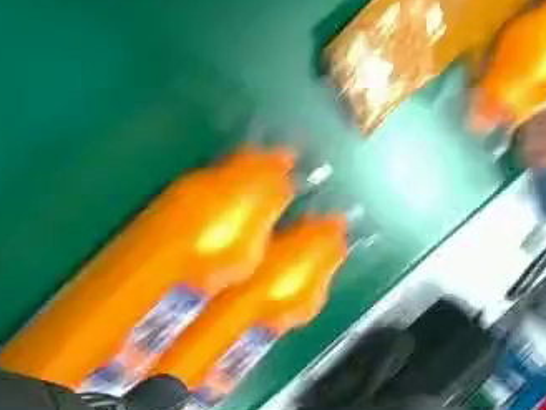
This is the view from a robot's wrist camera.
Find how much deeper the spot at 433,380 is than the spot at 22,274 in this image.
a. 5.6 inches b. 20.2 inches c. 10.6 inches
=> b
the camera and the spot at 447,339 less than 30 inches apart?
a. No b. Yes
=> a
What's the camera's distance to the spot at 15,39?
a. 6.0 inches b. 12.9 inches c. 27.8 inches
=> b
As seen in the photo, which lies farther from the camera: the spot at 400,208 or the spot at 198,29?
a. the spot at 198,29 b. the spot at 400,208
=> b
